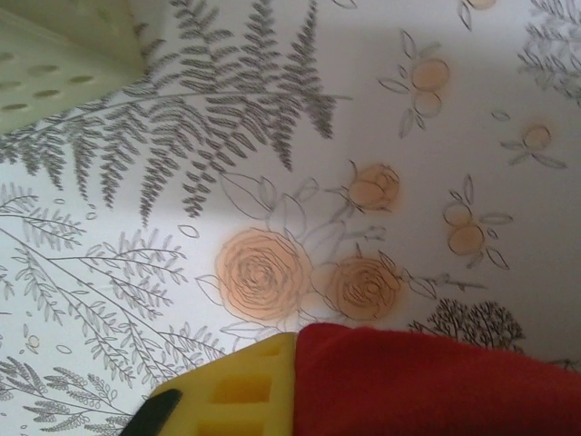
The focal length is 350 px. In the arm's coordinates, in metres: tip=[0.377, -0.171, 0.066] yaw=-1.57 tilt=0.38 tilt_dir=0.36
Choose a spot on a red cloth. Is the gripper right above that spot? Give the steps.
Red cloth: pixel (368, 381)
Spot straight below the gripper: (316, 291)
Offset right in the image ≈ 0.016 m
Offset up in the image ≈ 0.004 m
Image right, in the arm's axes = (cos(yaw), sin(yaw)) = (cos(-1.57), sin(-1.57)) = (0.001, -1.000)
Image up, in the arm's axes = (-sin(yaw), cos(yaw)) = (1.000, 0.001)
Move = offset right · image right + offset up · image up = 0.016 · (0.001, -1.000) + 0.004 · (1.000, 0.001) = (0.004, -0.016) m
Target = tip + move = (0.377, -0.171) + (0.004, -0.016) = (0.381, -0.187) m
Length of the move = √(0.004² + (-0.016)²) = 0.016 m
Lined up (within 0.02 m)? 0.016 < 0.02, so yes
